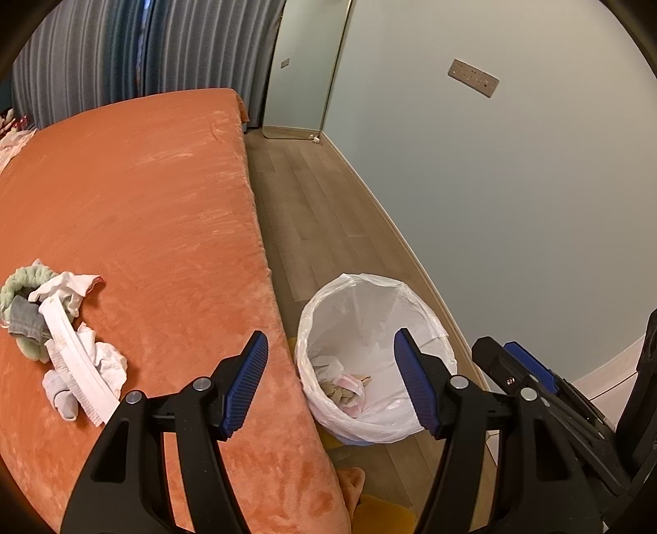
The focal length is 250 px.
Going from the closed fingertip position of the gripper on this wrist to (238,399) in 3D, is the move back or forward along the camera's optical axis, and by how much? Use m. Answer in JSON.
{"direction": "back", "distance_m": 0.050}

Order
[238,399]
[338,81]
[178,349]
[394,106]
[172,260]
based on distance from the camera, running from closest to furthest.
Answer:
[238,399]
[178,349]
[172,260]
[394,106]
[338,81]

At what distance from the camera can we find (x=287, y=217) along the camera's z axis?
1233 mm

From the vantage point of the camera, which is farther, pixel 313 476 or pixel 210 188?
pixel 210 188

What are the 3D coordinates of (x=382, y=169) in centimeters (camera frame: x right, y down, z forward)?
(29.9, -54.6, 132.8)

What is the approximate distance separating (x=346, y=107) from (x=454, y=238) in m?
1.22

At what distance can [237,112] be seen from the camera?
2.869ft

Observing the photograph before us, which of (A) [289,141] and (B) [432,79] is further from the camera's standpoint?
(A) [289,141]

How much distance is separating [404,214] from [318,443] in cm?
115.4

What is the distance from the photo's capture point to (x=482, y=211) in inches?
32.36

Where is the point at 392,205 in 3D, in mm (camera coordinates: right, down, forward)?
(337, -331, 1308)

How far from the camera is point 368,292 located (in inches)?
16.77

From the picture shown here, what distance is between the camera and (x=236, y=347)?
1.030 feet

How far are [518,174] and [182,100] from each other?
142.0 centimetres

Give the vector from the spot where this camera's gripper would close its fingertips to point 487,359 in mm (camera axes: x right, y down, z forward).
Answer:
(94, 20, -8)

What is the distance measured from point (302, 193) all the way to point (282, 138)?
0.77 m

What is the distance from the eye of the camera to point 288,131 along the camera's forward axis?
1845 millimetres

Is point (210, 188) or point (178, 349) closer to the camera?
point (178, 349)

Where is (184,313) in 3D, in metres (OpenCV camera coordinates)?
(-0.210, 0.068, 0.319)

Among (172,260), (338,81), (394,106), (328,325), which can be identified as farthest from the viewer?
(338,81)

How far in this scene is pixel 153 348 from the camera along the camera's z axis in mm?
273

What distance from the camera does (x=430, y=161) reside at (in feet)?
3.32

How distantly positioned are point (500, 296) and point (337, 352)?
26.81 inches

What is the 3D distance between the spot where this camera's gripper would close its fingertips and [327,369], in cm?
43.7

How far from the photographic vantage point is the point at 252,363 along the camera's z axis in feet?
0.33

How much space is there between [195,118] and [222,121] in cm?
12.7

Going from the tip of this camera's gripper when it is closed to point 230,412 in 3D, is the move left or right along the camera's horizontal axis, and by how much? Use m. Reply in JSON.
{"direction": "left", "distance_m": 0.033}
